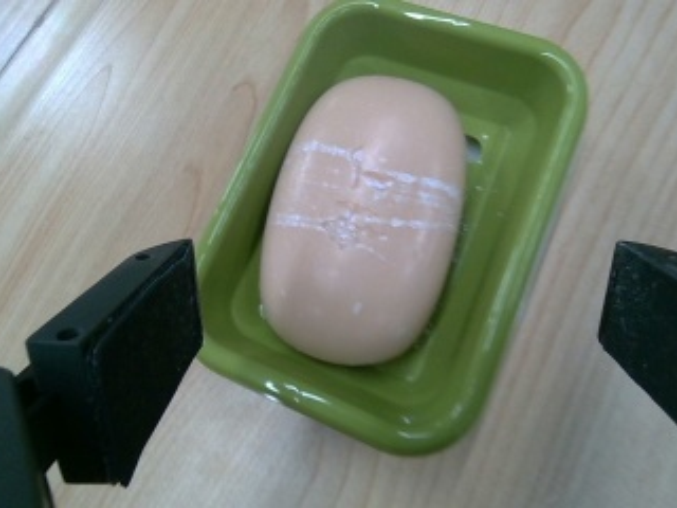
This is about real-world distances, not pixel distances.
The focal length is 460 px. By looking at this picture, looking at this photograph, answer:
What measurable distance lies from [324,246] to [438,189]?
3.7 centimetres

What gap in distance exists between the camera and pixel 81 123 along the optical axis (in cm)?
20.1

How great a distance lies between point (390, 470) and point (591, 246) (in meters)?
0.103

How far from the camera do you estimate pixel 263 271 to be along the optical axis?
0.142 m

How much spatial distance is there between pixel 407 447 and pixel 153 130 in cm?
16.0

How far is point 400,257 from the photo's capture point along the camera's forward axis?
13.0 centimetres

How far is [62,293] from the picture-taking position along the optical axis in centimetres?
18.4

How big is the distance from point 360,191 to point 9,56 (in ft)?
0.641

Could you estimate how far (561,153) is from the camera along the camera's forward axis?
13.0cm

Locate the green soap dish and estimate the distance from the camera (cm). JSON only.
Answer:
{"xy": [527, 128], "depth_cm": 15.3}

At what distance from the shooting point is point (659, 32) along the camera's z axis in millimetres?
171

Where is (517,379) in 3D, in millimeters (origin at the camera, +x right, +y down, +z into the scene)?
(59, 42, 150)

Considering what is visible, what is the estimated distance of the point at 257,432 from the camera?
0.159m

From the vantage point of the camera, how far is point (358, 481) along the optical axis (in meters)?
0.150

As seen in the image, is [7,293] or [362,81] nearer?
[362,81]

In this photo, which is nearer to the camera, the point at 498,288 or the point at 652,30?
the point at 498,288

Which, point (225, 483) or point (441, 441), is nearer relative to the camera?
point (441, 441)

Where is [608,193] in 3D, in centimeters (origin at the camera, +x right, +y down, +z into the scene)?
(9.6, -2.1, 15.9)
